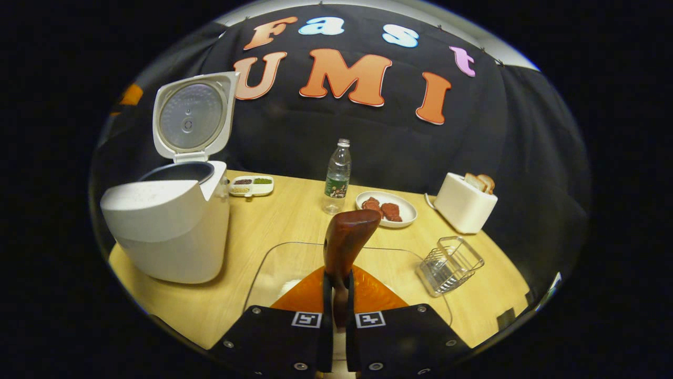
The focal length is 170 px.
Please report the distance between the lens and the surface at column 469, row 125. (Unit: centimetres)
61.8

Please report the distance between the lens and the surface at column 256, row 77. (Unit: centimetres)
54.8

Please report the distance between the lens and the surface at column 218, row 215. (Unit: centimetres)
23.4

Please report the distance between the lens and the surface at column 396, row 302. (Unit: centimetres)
7.6

